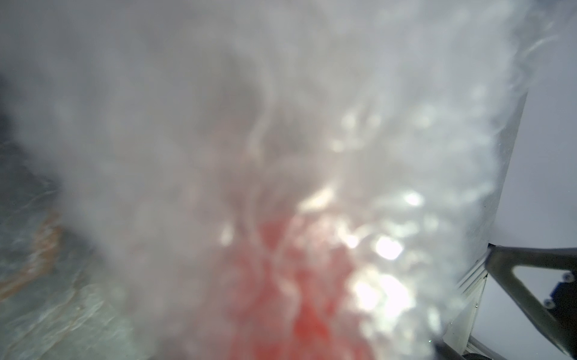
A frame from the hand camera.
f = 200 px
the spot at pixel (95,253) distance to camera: 0.09 m
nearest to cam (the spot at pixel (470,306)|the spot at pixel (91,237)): The spot at pixel (91,237)
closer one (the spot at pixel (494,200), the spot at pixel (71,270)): The spot at pixel (71,270)
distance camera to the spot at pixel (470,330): 0.56 m
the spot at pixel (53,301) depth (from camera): 0.08 m
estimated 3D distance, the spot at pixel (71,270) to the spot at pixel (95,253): 0.01 m
